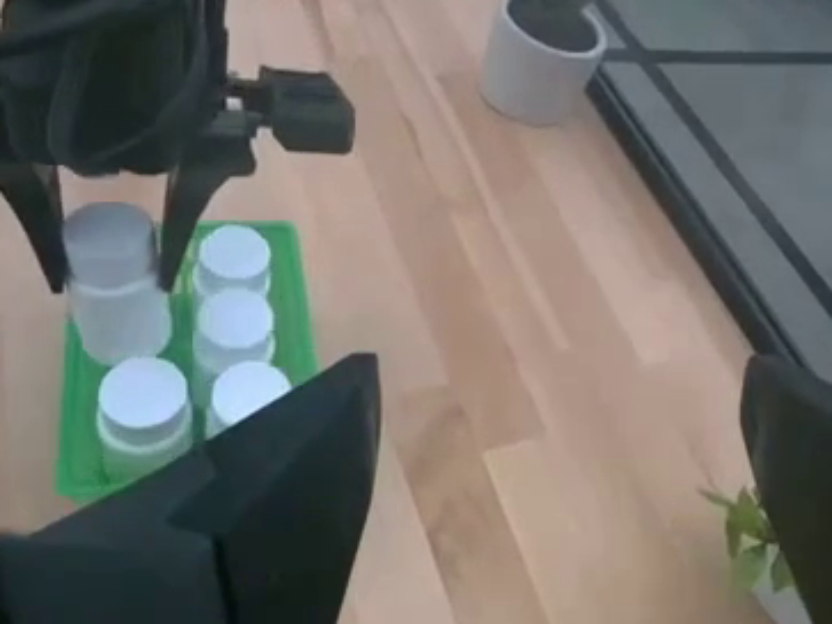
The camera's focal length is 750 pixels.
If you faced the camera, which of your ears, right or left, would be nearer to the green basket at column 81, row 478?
right

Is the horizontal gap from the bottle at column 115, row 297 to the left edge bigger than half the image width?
no

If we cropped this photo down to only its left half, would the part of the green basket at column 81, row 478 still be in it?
yes

